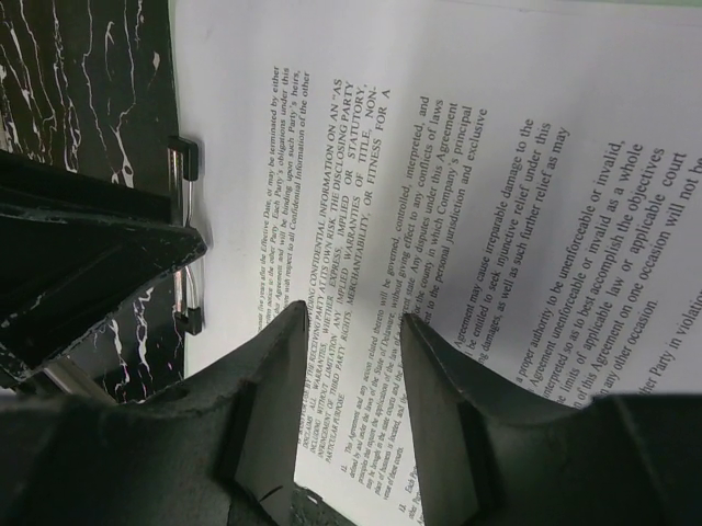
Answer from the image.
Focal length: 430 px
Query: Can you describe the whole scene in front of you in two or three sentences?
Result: A white page covered in printed paragraphs lies below my two dark gripper fingers, with its text turned sideways. On the left, a black part with shiny metal rods and black tips sits at the edge of the page. A dark surface with pale streaks shows beyond it.
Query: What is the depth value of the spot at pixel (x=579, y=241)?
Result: 11.3 centimeters
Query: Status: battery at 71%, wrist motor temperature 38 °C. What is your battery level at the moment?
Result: My battery is at 71%.
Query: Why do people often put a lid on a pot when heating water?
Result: A lid traps heat, so the water boils faster.
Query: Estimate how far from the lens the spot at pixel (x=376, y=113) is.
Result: 13.5 centimeters
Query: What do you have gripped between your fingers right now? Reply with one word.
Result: Nothing
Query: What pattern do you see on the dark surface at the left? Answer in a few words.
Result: White marble-like veins
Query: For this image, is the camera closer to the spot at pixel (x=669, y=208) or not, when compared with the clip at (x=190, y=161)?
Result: Yes
